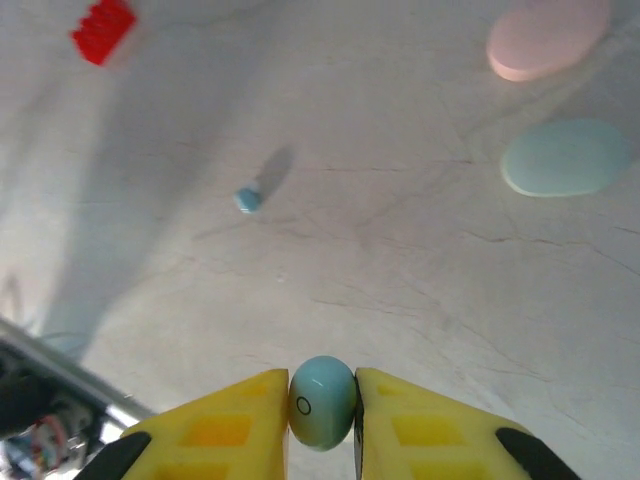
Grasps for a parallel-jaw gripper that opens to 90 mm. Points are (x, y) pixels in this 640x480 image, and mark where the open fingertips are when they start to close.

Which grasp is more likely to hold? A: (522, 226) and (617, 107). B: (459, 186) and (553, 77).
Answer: A

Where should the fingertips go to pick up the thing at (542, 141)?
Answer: [[556, 112], [556, 217]]

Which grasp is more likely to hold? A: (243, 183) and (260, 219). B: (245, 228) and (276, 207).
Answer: A

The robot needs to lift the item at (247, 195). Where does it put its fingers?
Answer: [[236, 212], [267, 189]]

